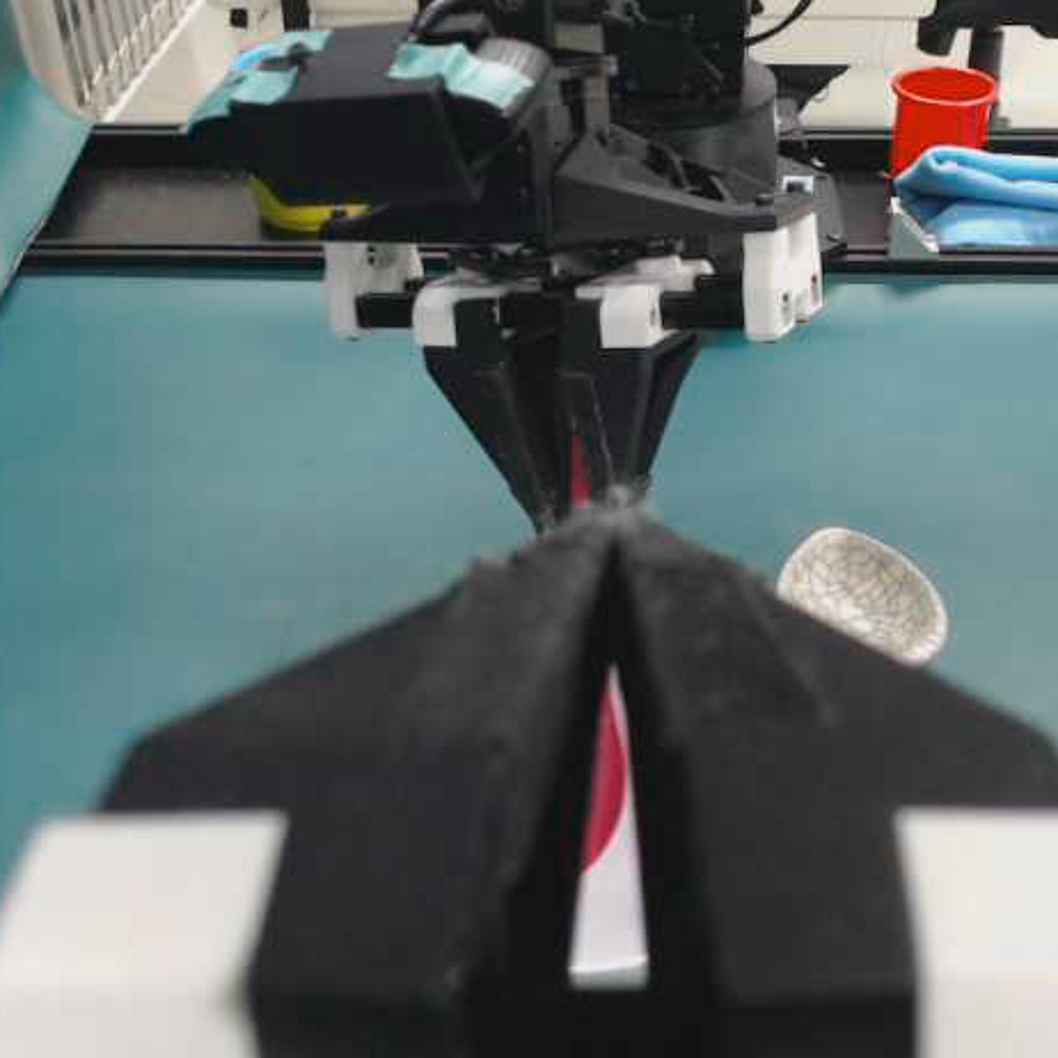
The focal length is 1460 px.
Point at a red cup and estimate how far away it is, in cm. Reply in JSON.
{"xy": [942, 115], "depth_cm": 87.5}
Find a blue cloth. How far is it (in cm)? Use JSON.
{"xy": [1040, 184], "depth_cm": 84.0}
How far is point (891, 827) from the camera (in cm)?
6.0
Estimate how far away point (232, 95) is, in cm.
30.6
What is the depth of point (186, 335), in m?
0.739
